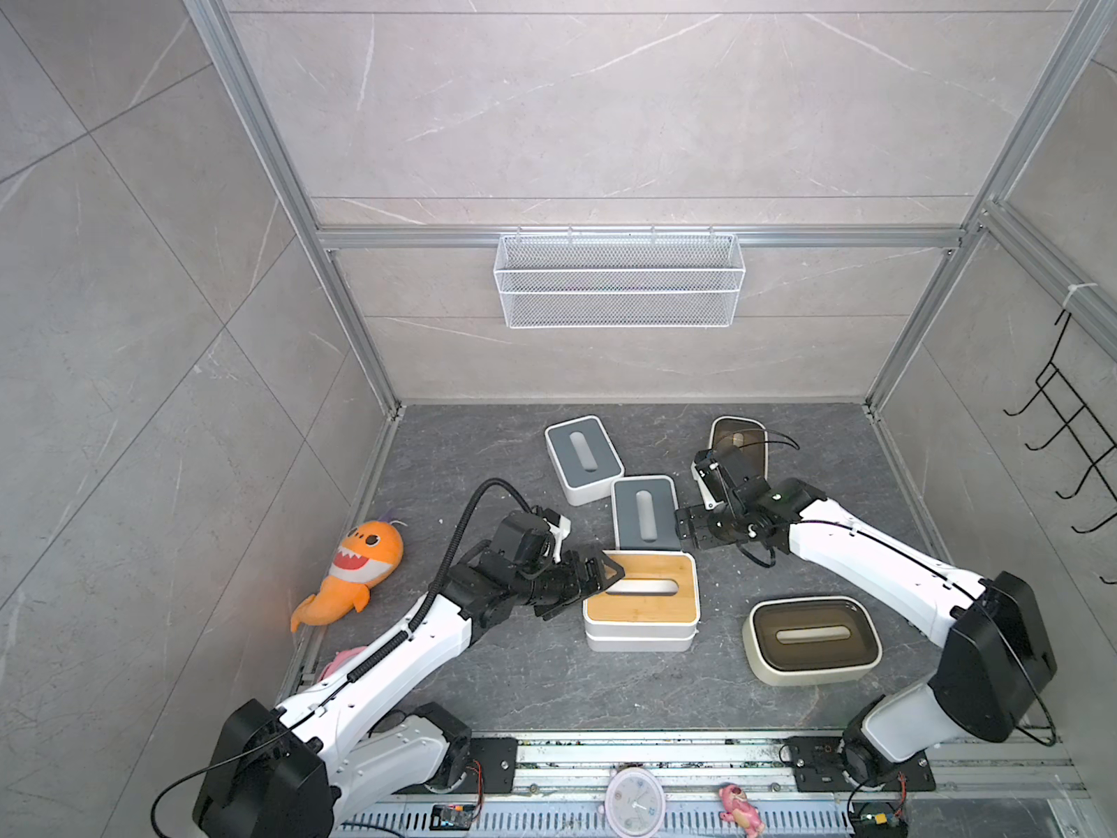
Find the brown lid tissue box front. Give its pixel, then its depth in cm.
(787, 643), 81.3 cm
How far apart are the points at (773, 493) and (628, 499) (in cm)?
41.5
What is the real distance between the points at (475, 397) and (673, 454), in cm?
51.4
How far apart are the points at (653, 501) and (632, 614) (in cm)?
25.9
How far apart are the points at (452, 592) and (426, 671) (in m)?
0.085
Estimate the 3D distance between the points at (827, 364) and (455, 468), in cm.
88.7
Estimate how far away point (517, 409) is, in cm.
122.4
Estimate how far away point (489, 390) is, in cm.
123.7
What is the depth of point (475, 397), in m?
1.270
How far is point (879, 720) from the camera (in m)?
0.623
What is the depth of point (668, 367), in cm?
119.9
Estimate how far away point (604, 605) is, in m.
0.790
